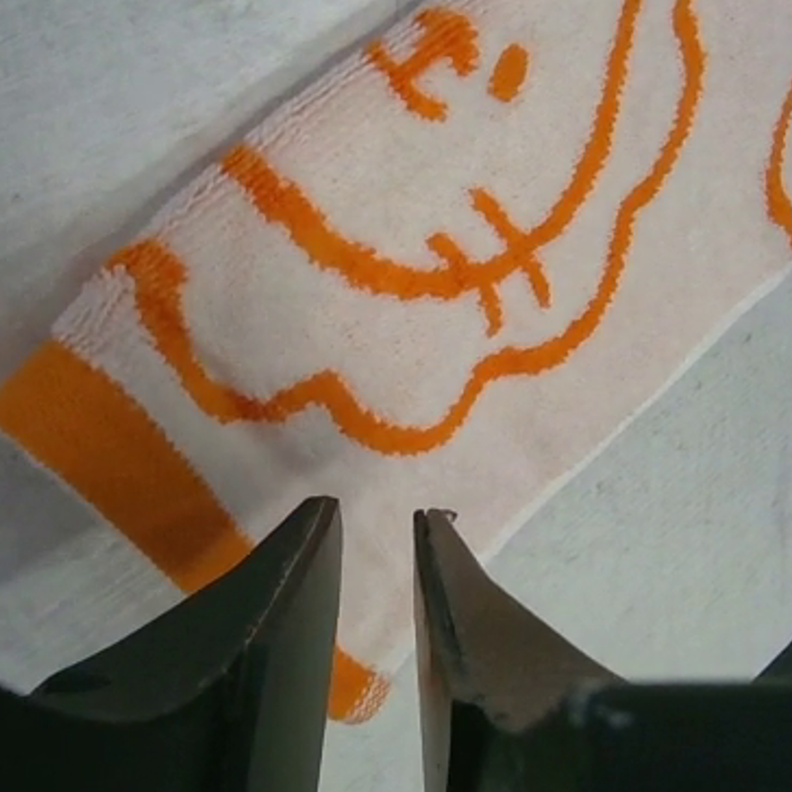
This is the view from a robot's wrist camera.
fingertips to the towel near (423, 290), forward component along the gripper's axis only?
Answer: 4.7 centimetres.
